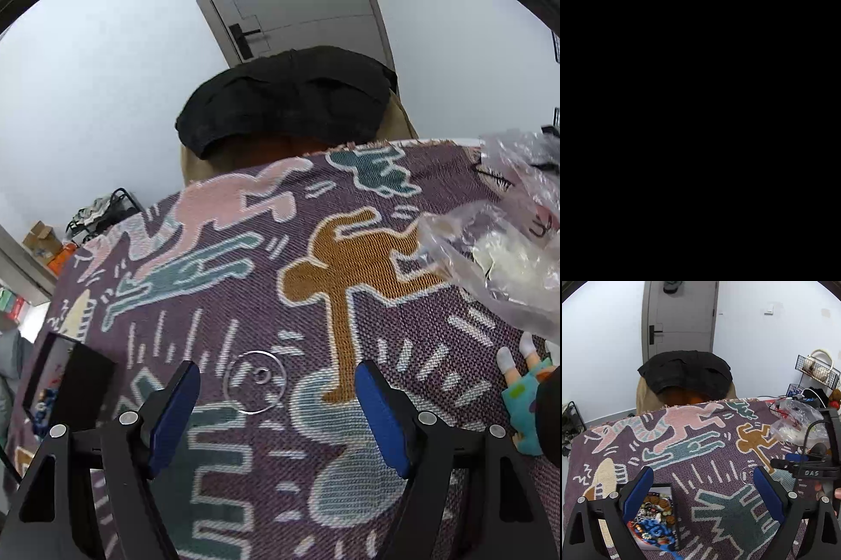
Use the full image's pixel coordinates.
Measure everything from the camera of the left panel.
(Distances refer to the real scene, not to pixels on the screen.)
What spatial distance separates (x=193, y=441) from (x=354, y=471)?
0.410 ft

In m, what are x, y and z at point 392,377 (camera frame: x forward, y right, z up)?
(0.162, 0.078, -0.066)

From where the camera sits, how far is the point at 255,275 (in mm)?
258

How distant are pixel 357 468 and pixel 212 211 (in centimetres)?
34.5

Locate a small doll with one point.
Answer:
(539, 405)

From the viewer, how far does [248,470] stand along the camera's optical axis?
15.0cm

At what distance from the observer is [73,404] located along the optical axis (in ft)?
0.61

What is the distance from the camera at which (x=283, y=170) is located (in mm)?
340

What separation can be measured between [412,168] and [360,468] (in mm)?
321

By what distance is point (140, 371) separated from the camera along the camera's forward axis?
0.23 metres

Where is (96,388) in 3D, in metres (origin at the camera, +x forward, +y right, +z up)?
(0.218, -0.198, -0.113)

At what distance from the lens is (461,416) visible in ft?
0.42

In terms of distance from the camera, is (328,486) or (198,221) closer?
(328,486)

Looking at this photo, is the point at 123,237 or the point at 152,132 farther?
the point at 152,132

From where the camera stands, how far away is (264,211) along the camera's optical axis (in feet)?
1.07

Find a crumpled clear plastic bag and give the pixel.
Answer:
(531, 241)

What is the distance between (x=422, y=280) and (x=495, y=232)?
0.08 meters

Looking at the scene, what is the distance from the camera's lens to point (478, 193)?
235mm

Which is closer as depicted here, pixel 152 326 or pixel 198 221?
pixel 152 326
